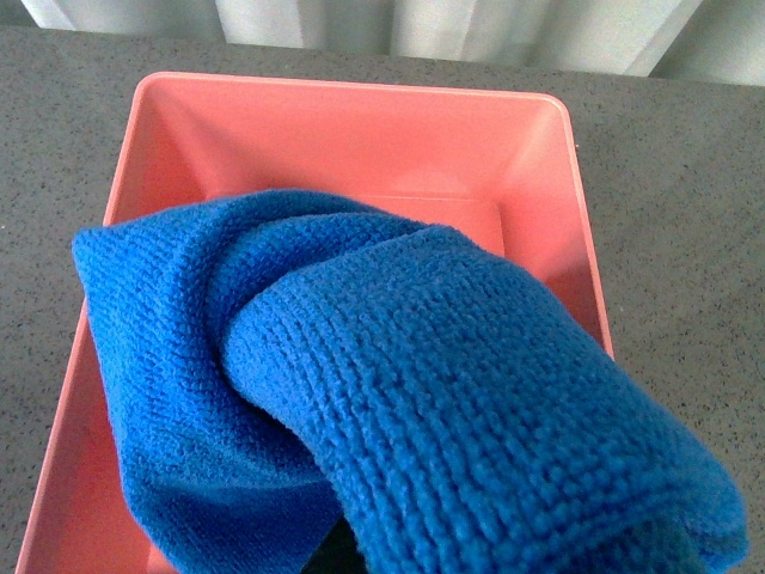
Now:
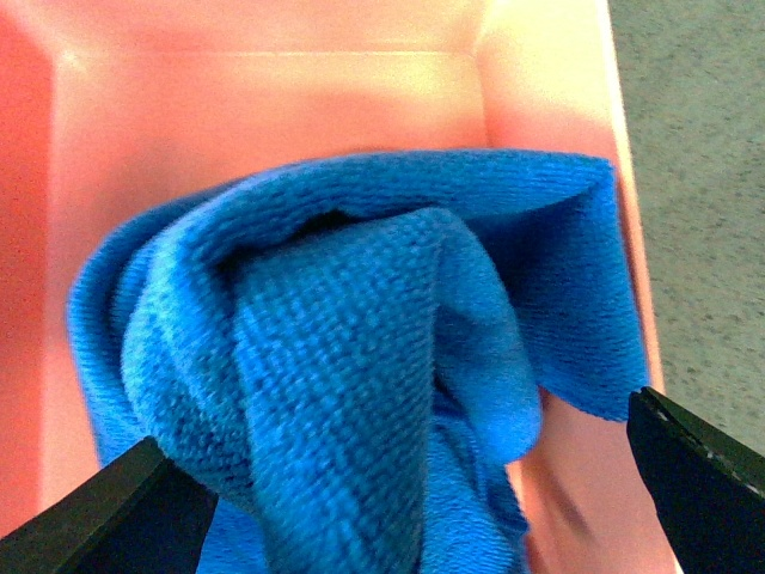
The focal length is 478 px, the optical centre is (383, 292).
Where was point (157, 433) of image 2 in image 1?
on the gripper
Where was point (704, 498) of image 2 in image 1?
on the gripper
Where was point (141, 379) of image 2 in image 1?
moved
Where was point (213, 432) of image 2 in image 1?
on the gripper
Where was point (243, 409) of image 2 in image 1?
moved
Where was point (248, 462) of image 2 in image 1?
moved
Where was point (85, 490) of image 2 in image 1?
on the gripper
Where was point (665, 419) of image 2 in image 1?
on the gripper
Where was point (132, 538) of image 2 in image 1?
on the gripper
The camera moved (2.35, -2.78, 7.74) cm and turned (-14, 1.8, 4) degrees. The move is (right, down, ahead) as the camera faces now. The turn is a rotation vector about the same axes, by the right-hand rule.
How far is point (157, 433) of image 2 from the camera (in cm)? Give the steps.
In image 1: it moves with the camera, so can't triangulate
Depth by eye ≈ 7.2 cm
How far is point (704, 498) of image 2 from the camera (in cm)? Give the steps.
In image 1: it moves with the camera, so can't triangulate
Depth by eye ≈ 7.8 cm
